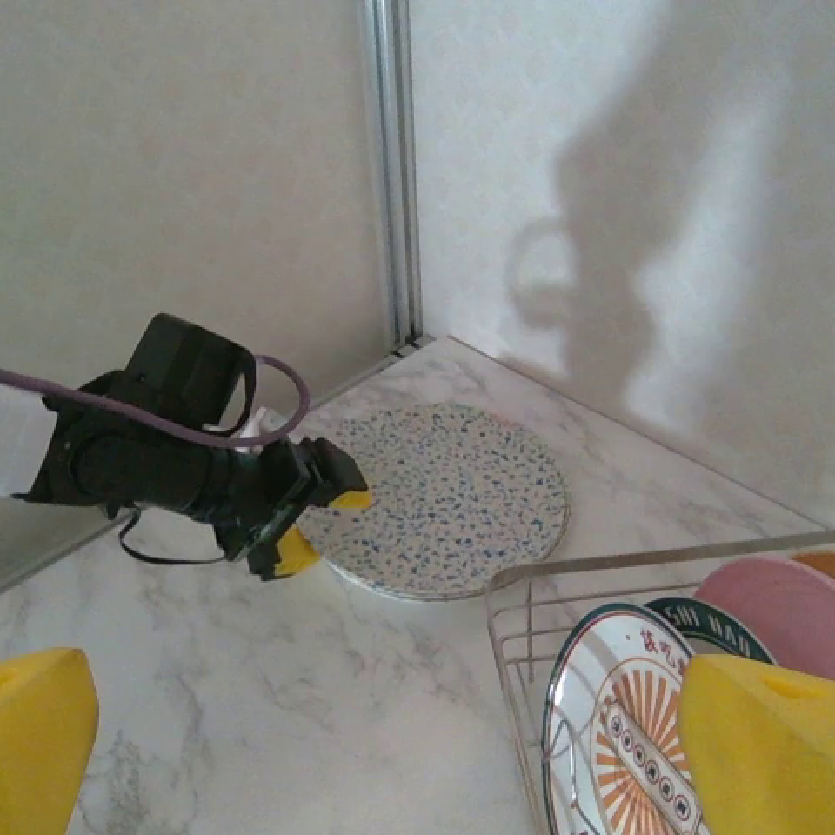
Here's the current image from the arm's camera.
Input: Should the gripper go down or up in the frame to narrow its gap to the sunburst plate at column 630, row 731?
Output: down
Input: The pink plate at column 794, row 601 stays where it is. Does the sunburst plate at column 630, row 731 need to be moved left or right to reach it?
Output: right
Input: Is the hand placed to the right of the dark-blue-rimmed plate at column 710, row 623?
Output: no
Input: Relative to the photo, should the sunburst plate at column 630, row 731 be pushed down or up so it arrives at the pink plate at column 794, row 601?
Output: up
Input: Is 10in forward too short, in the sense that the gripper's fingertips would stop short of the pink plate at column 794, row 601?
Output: no
